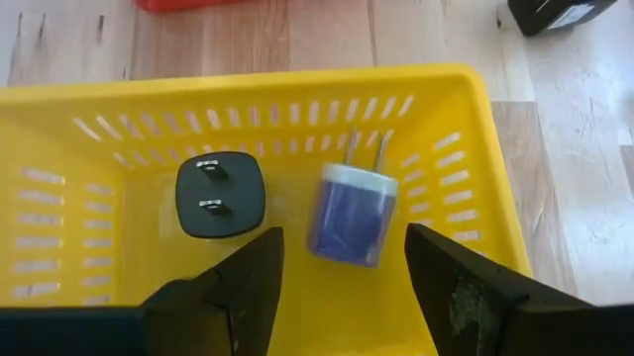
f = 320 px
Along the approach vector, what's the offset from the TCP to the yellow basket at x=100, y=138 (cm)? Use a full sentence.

Moving straight along its axis, the tool tip reaches the level of the yellow basket at x=100, y=138 after 1.3 centimeters.

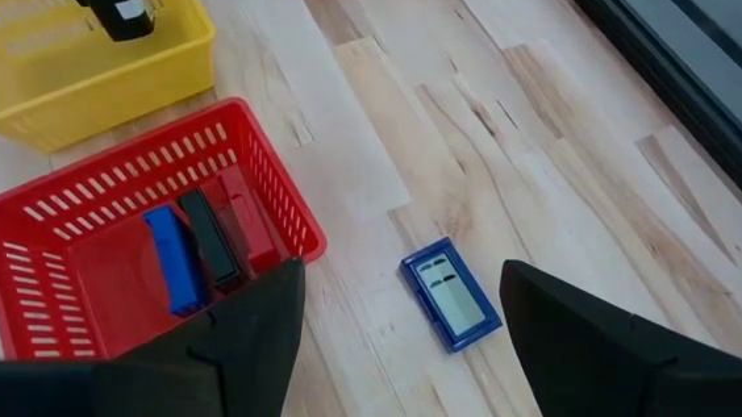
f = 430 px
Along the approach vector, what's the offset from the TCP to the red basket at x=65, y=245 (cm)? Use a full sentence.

Moving straight along its axis, the tool tip reaches the level of the red basket at x=65, y=245 after 14.1 centimeters.

